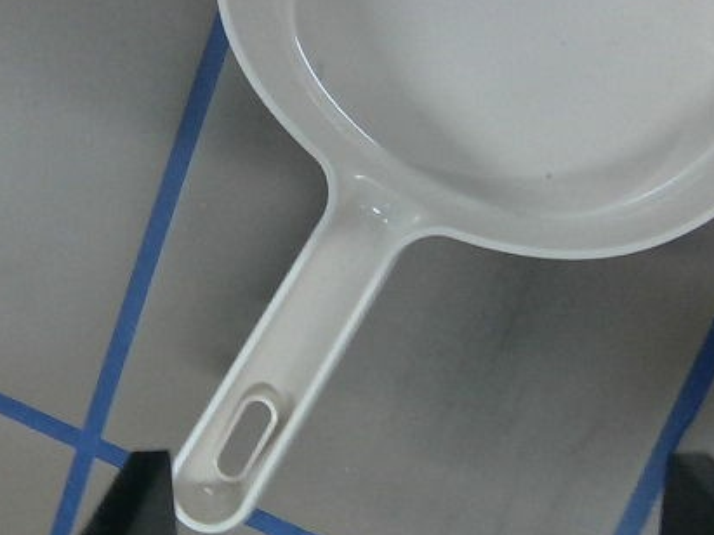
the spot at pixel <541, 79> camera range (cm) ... 32
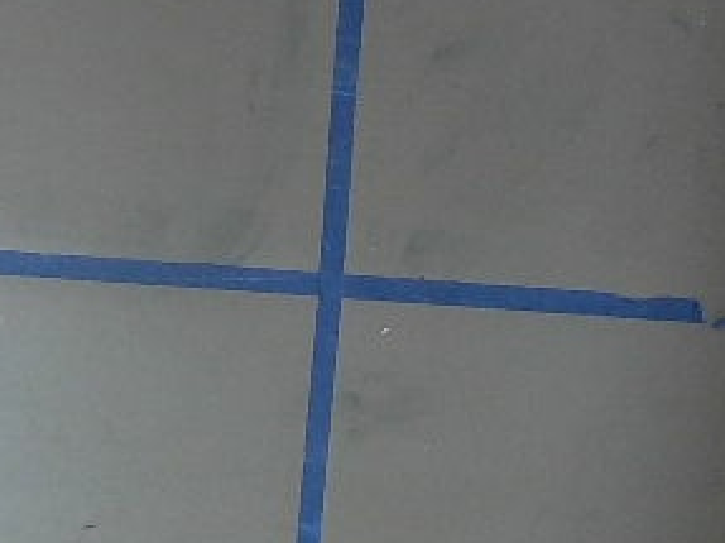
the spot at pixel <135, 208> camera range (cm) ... 47
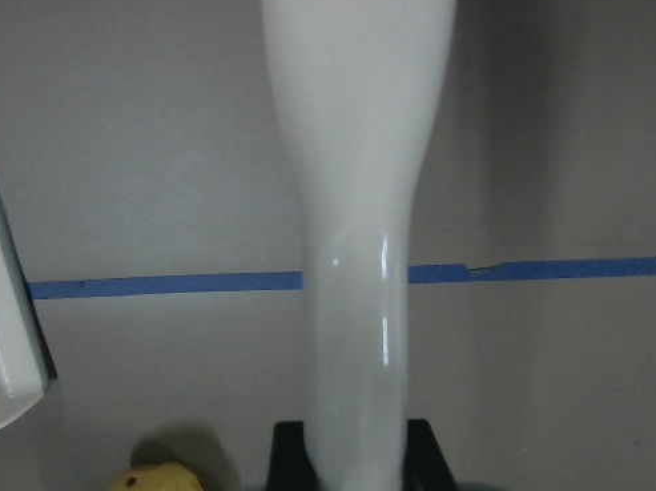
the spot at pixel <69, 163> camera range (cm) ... 28
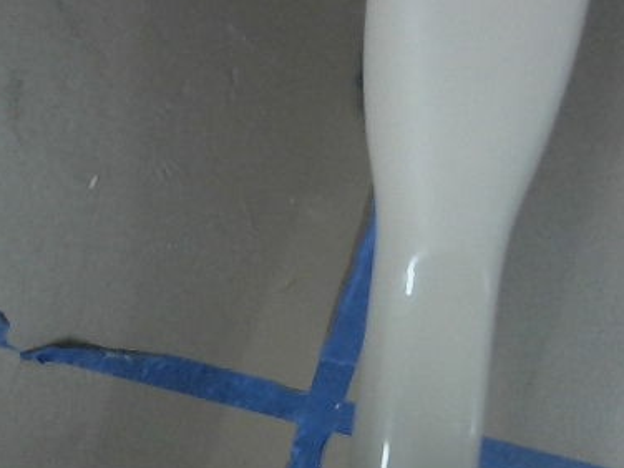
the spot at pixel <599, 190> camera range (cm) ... 19
